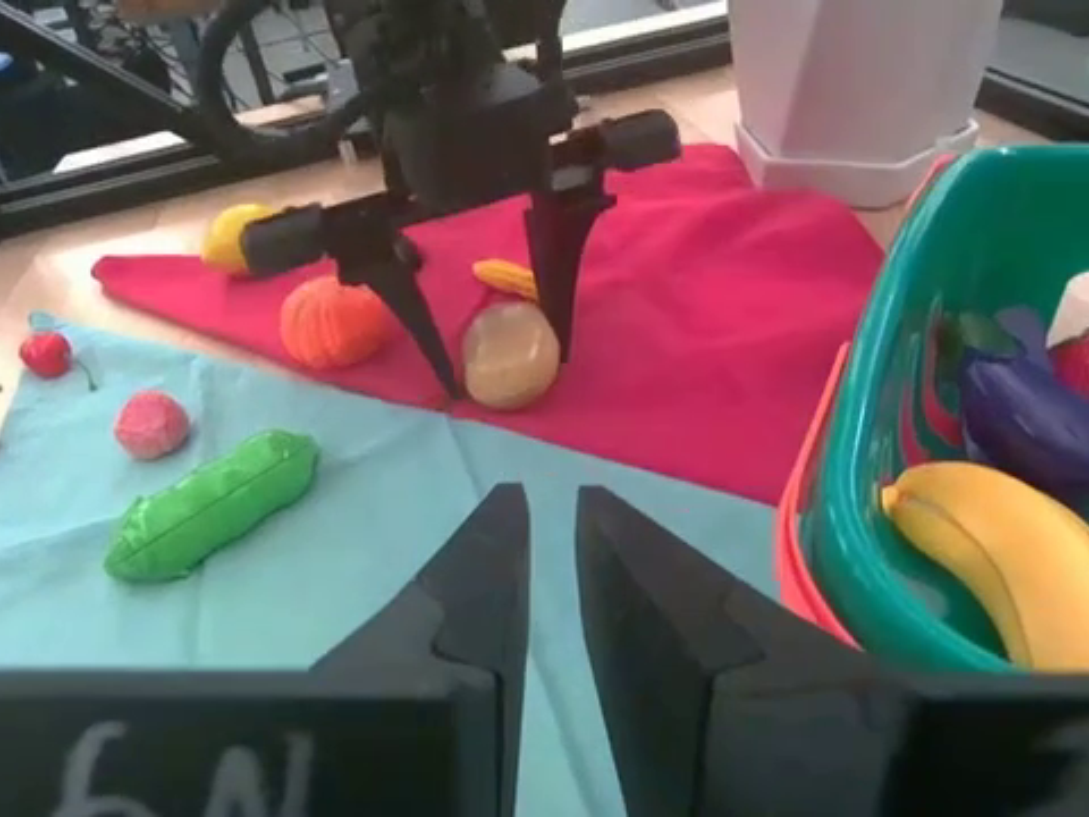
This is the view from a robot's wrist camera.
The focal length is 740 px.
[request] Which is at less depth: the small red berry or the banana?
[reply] the banana
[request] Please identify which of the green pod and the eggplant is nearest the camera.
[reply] the eggplant
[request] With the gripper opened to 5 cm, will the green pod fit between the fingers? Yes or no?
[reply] yes
